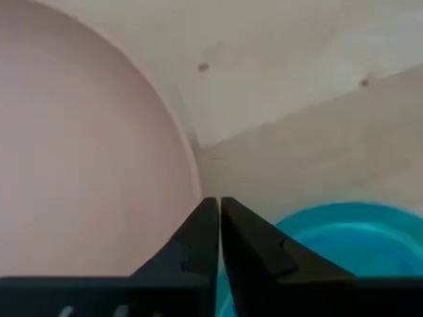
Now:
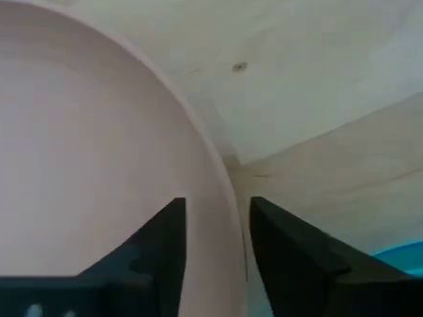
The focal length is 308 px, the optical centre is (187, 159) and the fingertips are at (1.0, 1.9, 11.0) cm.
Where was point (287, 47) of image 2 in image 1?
[242, 54]
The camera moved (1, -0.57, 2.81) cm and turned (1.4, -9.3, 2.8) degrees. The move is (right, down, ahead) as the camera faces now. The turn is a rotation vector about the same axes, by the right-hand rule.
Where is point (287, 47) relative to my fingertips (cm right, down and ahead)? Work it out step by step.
Match in image 1: (242, 54)
Lens distortion: small
Corrected for the turn = (242, 54) rotated by (-1.4, 9.3, -2.8) degrees = (290, 54)
Parallax in y = 54 - 47 = 7 px, too small to triangulate
Depth by eye ≈ 13.3 cm
Right of the camera = (x - centre x) × depth / focal length = (287 - 187) × 13.3 / 308 = 4.3 cm
Down from the camera = (y - centre y) × depth / focal length = (47 - 159) × 13.3 / 308 = -4.8 cm
From the fingertips = (right, down, depth) - fingertips = (4.3, -4.8, 13.3) - (1.0, 1.9, 11.0) = (3.3, -6.7, 2.3) cm
Between the fingers? no
